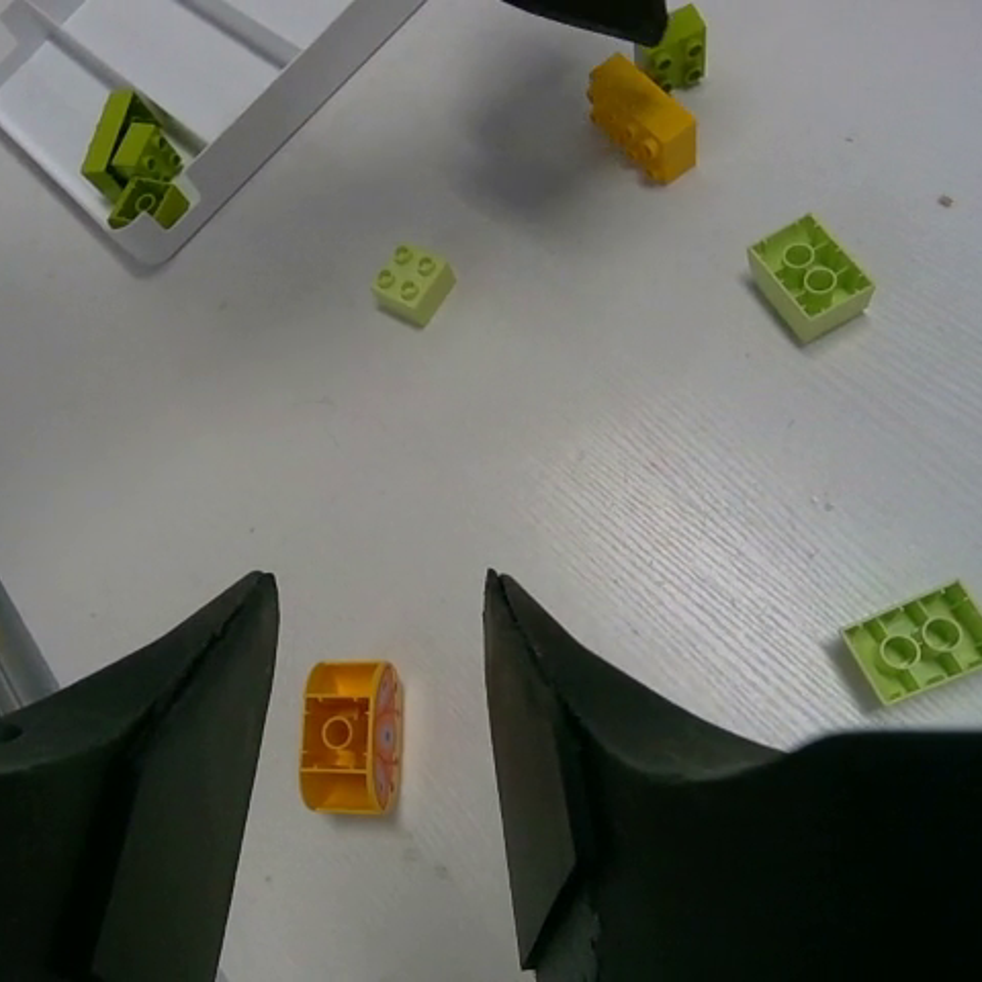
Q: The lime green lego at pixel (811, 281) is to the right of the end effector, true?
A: yes
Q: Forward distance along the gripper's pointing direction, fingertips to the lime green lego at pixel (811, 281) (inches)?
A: 8.8 inches
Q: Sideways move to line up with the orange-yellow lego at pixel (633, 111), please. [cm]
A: 11.3 centimeters to the right
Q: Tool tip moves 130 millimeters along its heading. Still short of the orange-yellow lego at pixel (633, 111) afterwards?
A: yes
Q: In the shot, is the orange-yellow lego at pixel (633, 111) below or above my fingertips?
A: above
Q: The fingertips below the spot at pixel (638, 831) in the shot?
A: no
